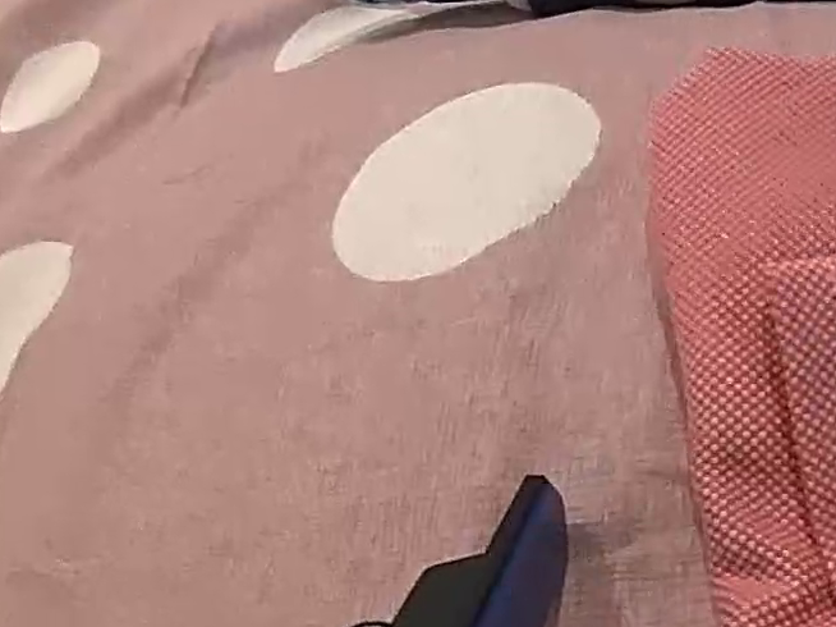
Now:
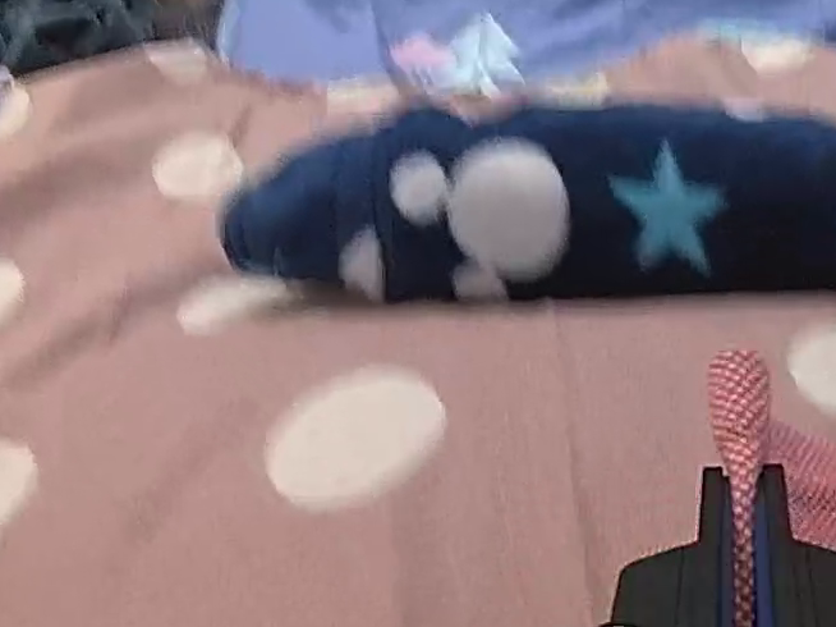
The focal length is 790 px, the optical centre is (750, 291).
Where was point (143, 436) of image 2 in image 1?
[194, 207]
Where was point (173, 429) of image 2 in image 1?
[230, 192]
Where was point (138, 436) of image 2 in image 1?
[189, 208]
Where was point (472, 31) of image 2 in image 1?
out of view
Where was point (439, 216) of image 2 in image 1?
out of view
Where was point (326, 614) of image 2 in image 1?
[387, 466]
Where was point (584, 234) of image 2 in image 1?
out of view
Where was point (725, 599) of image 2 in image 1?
on the gripper
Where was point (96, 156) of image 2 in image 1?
out of view
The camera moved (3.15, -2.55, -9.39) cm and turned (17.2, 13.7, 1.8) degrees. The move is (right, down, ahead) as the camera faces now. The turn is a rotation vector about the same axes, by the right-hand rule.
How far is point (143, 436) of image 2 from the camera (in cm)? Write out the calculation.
In image 1: (194, 207)
Lens distortion: too large to triangulate
Depth by eye ~ 24.4 cm
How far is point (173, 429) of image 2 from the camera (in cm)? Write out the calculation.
In image 1: (230, 192)
Lens distortion: too large to triangulate
Depth by eye ~ 24.9 cm
